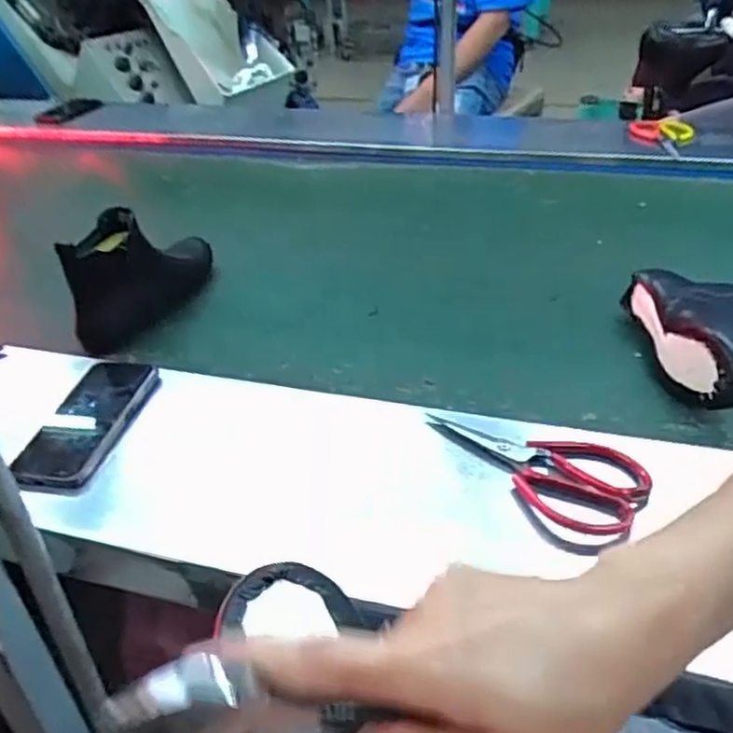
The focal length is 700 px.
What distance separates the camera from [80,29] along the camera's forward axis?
2050 millimetres

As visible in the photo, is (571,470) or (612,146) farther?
(612,146)

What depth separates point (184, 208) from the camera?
1139mm

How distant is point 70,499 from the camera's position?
2.002ft

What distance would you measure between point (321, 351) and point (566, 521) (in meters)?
0.410

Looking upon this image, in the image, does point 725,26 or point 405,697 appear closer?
point 405,697

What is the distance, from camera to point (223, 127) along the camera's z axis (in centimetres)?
151.3

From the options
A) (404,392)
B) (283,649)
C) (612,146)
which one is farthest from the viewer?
(612,146)

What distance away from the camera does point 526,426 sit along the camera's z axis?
655mm

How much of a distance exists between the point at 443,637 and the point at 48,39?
7.638ft

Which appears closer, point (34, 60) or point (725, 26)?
point (725, 26)

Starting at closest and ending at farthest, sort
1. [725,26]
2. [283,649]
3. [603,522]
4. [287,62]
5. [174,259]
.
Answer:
[283,649], [603,522], [174,259], [725,26], [287,62]

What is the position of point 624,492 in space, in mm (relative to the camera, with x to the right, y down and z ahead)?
(213, 104, 575)

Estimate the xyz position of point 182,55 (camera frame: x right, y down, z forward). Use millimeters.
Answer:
(-500, -845, 1896)

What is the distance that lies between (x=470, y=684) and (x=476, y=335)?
644mm

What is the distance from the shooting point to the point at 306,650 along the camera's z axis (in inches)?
9.25

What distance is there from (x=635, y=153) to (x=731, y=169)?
0.541 ft

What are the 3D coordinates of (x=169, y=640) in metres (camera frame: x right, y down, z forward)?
(-0.256, 0.356, 0.907)

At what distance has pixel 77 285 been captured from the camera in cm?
78.4

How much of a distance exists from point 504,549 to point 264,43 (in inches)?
72.11

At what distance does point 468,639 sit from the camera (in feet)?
0.781

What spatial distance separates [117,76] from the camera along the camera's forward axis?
1.879 m

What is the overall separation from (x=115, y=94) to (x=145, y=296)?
132.7cm
